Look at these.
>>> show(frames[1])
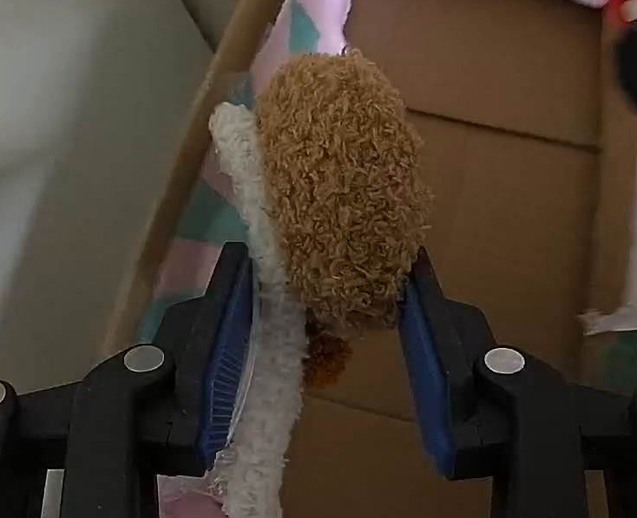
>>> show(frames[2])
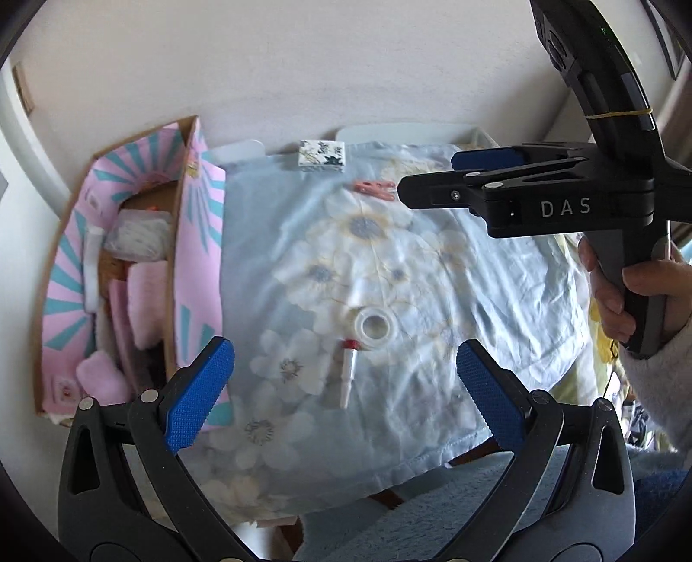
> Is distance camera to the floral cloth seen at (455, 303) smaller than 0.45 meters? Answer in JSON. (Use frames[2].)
{"estimate": true}
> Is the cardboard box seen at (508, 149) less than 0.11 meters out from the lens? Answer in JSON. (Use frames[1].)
{"estimate": false}
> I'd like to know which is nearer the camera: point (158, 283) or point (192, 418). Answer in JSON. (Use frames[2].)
{"estimate": "point (192, 418)"}
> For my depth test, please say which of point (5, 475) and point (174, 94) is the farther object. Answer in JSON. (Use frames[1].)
{"estimate": "point (174, 94)"}
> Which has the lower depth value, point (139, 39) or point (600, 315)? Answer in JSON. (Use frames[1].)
{"estimate": "point (600, 315)"}
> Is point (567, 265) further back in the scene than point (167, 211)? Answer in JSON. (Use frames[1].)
{"estimate": true}
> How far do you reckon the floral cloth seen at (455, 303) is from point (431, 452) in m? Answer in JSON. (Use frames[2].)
{"estimate_m": 0.153}
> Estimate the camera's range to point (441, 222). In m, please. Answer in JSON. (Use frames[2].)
{"estimate_m": 0.316}
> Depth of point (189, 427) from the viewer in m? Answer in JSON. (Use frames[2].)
{"estimate_m": 0.064}
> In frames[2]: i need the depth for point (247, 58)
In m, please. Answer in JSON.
{"estimate_m": 0.206}
